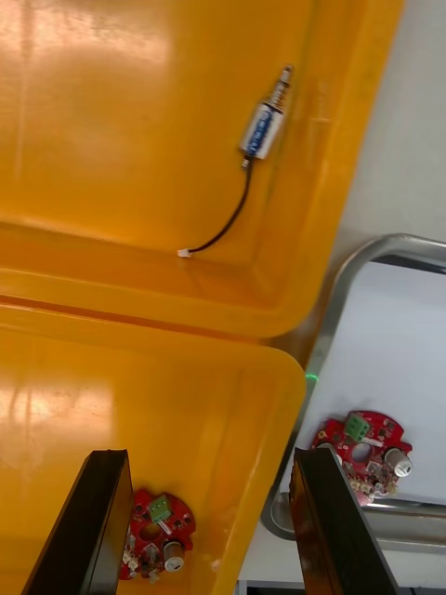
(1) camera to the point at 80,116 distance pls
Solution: 20.9 cm
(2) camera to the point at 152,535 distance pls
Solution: 31.0 cm
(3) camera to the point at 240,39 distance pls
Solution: 20.3 cm
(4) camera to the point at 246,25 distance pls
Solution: 20.1 cm
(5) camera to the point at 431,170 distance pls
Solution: 23.7 cm
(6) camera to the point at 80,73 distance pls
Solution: 20.2 cm
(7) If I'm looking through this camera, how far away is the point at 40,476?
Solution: 28.7 cm
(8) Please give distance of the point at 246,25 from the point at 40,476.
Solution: 34.5 cm
